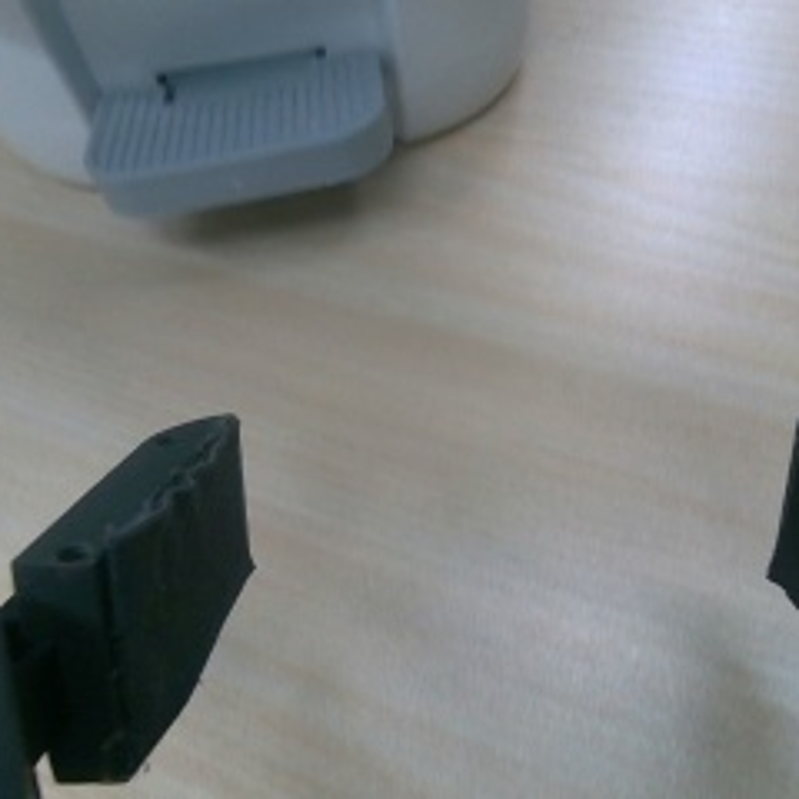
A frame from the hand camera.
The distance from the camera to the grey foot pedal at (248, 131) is 15.9 centimeters.
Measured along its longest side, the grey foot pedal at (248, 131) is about 6.7 centimeters.
